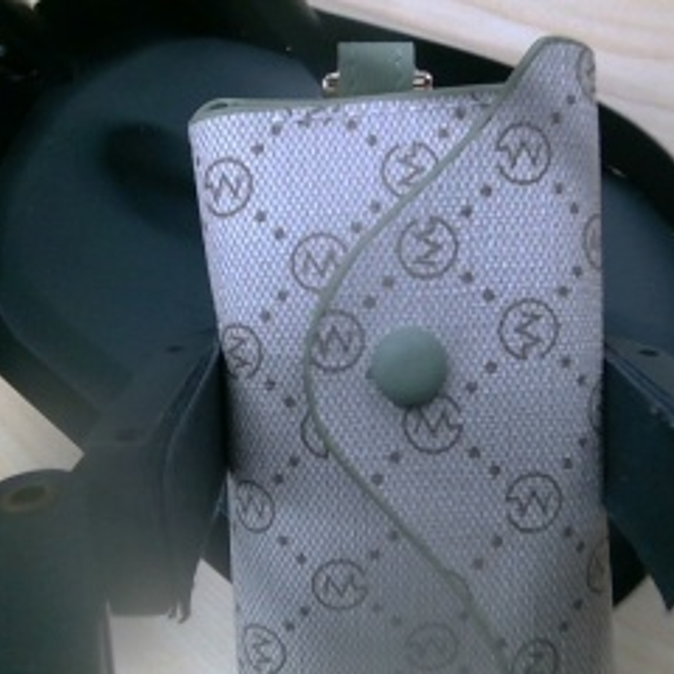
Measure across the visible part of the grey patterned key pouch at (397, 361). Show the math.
Physical span ≈ 5.2 cm
Edges: (229, 366), (600, 355)
Span in pixels = √((600 − 229)² + (366 − 355)²) = 371 px
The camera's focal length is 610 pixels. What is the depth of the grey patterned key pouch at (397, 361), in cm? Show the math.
Distance = focal length × physical span / span in pixels = 610 × 5.2 / 371 = 8.5 cm
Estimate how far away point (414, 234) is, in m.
0.08
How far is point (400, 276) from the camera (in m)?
0.08
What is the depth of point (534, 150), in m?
0.08
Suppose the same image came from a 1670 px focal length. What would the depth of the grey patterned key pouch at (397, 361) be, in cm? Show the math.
Distance = focal length × physical span / span in pixels = 1670 × 5.2 / 371 = 23.4 cm
